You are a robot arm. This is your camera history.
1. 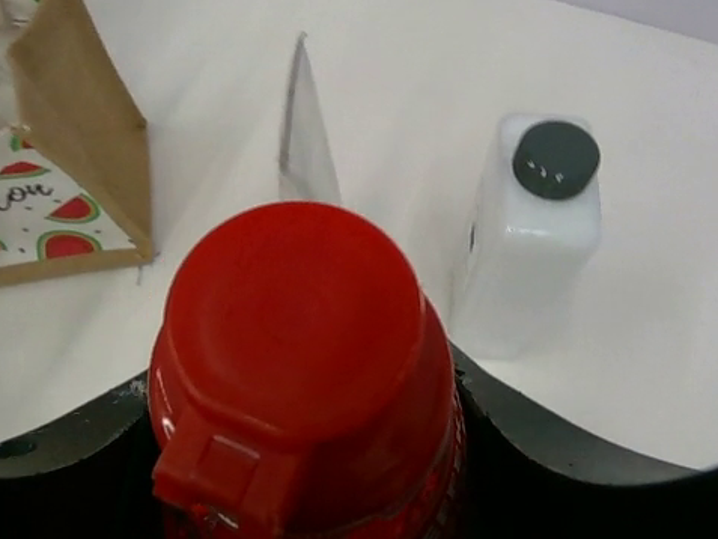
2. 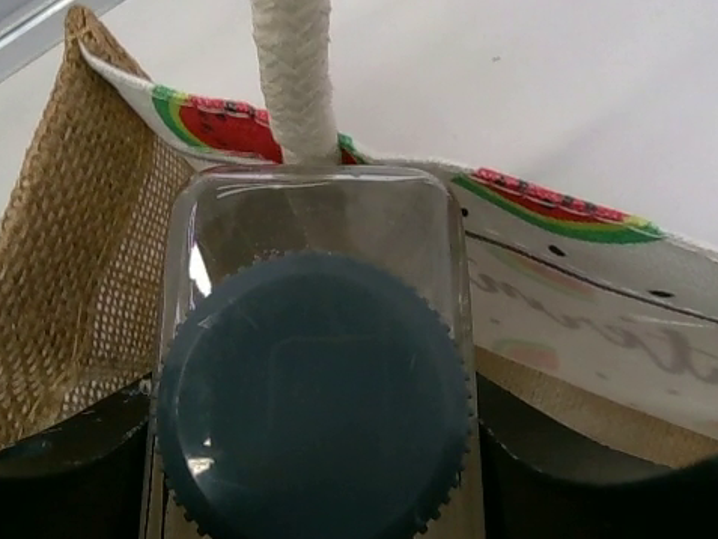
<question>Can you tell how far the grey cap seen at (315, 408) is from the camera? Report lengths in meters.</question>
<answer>0.085</answer>
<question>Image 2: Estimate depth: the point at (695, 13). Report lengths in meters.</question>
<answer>0.266</answer>
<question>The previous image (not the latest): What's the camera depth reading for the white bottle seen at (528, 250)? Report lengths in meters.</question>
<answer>0.266</answer>
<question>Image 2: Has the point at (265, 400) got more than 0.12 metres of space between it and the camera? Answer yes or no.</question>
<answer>No</answer>
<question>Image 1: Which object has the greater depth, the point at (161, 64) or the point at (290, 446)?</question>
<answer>point at (161, 64)</answer>
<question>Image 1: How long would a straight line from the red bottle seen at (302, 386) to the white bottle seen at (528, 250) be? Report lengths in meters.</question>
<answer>0.212</answer>
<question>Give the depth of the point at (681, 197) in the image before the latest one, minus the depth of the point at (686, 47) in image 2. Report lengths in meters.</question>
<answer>0.198</answer>
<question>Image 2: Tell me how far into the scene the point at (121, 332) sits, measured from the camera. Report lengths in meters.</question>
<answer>0.127</answer>
